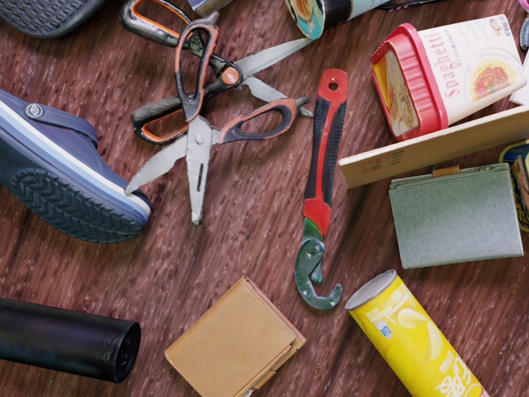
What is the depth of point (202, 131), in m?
0.56
